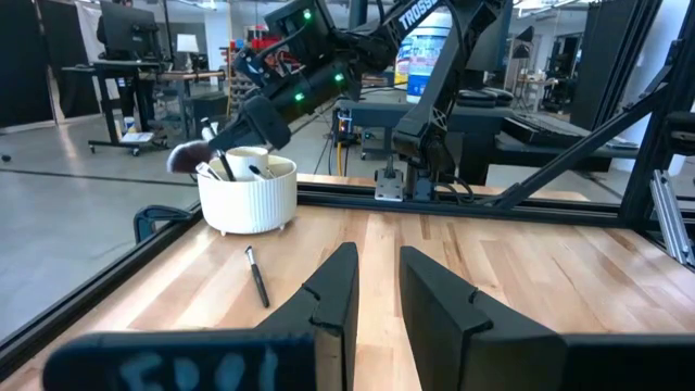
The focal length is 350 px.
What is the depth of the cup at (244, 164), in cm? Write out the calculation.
True span ≈ 5.4 cm
Opposite edges: (229, 164), (267, 164)
Apparent span = 267 − 229 = 38 px
Depth = focal length × true span / apparent span = 350 × 5.4 / 38 = 49.7 cm
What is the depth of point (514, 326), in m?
0.06
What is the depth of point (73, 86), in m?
4.59
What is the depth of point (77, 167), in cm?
329.1
